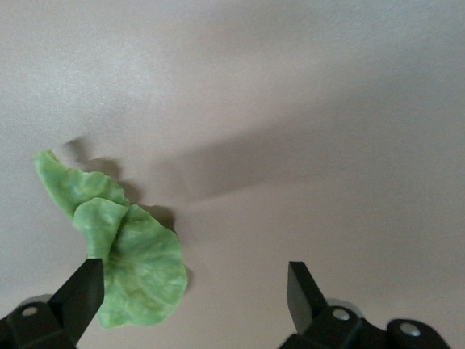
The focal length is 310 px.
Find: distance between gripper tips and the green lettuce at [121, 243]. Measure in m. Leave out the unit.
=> 0.069
